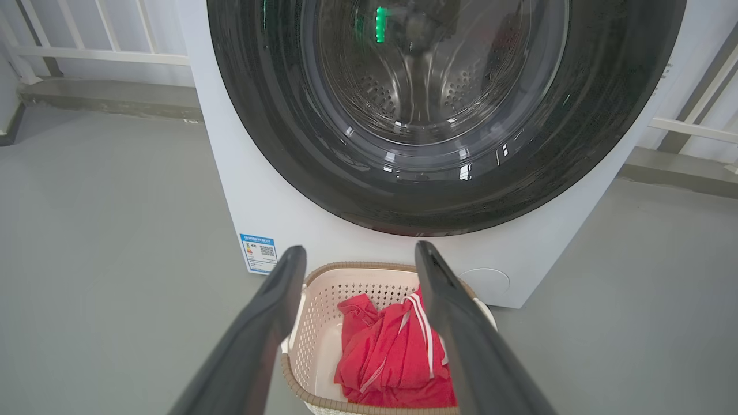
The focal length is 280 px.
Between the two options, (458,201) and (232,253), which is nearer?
(458,201)

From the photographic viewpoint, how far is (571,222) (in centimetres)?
41.2

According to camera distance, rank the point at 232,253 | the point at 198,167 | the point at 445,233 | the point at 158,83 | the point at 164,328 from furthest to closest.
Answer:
the point at 158,83 → the point at 198,167 → the point at 232,253 → the point at 164,328 → the point at 445,233

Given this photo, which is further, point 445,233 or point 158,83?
point 158,83

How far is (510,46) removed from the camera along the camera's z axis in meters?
0.298

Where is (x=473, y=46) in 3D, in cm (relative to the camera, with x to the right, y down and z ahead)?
(11.6, -16.9, 30.5)

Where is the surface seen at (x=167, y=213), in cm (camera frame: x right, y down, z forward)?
(-50.9, 3.4, 70.3)

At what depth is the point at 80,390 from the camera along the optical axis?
39.1cm

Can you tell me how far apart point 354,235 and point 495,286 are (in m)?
0.280

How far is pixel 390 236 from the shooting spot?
0.462 m

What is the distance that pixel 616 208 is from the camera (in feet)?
2.799

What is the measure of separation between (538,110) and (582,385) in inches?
18.06

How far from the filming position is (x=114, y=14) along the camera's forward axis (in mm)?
934

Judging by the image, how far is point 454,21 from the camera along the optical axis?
11.53 inches

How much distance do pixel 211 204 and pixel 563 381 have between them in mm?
834

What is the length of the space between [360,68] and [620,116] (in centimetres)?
28.4

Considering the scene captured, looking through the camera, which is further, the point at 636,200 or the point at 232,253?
the point at 636,200

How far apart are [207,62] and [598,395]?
0.743 metres

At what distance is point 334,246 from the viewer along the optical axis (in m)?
0.491

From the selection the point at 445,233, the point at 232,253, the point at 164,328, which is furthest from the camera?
the point at 232,253

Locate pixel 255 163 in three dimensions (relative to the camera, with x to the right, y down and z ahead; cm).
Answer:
(-16.2, -5.2, 40.1)

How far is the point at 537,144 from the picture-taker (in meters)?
0.320

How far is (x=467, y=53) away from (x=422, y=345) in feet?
1.210
